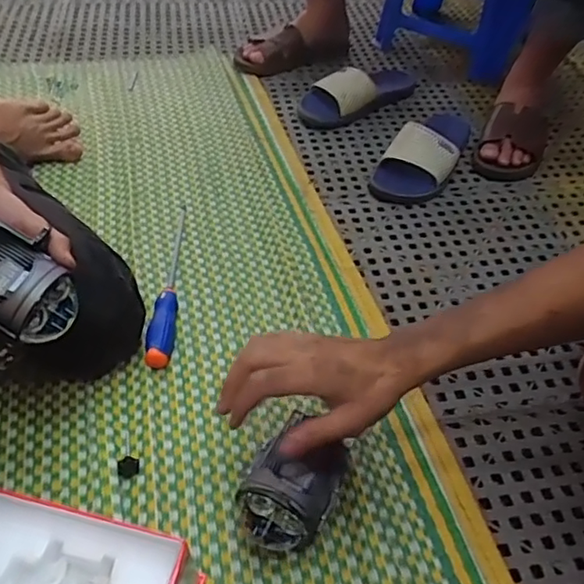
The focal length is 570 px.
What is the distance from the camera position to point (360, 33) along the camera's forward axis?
126.8 cm

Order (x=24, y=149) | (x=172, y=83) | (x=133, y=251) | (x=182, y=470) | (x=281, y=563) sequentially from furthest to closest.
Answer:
(x=172, y=83), (x=24, y=149), (x=133, y=251), (x=182, y=470), (x=281, y=563)

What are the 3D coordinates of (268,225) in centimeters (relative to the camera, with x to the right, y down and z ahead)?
(-3.4, -9.5, 81.6)

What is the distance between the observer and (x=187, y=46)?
1.222 metres

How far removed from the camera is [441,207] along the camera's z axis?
0.859m

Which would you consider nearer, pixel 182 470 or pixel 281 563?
pixel 281 563

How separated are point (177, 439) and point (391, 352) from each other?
25.1 cm

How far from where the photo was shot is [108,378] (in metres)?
0.638

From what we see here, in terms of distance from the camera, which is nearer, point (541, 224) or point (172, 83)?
point (541, 224)

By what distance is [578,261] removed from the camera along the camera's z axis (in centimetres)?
46.5

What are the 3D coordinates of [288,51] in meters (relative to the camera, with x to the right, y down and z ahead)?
(-0.007, -0.463, 1.107)

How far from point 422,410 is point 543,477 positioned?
0.134 meters

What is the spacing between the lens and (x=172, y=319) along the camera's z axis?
675 millimetres

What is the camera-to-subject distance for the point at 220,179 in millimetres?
890

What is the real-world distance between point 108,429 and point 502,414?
0.421 meters

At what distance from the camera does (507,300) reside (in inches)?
18.52

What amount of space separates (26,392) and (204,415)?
0.643 ft

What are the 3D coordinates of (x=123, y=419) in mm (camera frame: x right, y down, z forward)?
(-177, 134, 602)

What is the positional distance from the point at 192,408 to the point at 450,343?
0.291m

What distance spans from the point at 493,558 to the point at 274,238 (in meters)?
0.466

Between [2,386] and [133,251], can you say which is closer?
[2,386]

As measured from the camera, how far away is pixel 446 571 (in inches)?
20.30

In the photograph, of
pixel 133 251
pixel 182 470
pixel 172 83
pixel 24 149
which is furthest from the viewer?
pixel 172 83
